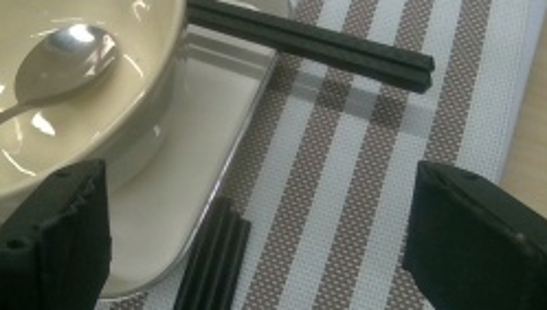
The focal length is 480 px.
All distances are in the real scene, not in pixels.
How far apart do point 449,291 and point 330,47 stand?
114 millimetres

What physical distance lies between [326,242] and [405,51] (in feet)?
0.245

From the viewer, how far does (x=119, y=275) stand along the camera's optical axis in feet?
0.560

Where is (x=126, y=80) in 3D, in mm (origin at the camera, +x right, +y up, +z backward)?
(-63, 32, -197)

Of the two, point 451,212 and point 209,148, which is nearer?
point 451,212

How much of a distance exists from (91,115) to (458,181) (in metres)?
0.153

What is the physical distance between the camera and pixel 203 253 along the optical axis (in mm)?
173

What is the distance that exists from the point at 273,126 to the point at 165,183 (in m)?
0.049

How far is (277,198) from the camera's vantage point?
0.184 meters

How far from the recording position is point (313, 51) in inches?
7.15

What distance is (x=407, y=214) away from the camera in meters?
0.181

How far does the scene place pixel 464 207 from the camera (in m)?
0.084

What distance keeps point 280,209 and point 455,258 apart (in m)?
0.100

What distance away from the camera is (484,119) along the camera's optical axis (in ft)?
0.642

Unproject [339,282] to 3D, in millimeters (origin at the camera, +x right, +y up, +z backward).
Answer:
(23, -45, -172)

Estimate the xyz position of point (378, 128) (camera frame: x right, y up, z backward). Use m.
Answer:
(0.041, 0.010, -0.195)

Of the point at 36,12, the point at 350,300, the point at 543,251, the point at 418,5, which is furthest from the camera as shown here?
the point at 418,5

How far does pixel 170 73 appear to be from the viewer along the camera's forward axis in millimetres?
139

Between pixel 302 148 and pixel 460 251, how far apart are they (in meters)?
0.110

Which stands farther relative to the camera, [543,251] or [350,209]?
[350,209]

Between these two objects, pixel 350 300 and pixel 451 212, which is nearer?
pixel 451 212

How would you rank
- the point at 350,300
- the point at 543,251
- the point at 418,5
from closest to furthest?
the point at 543,251, the point at 350,300, the point at 418,5

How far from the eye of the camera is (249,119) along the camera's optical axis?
18.3 cm
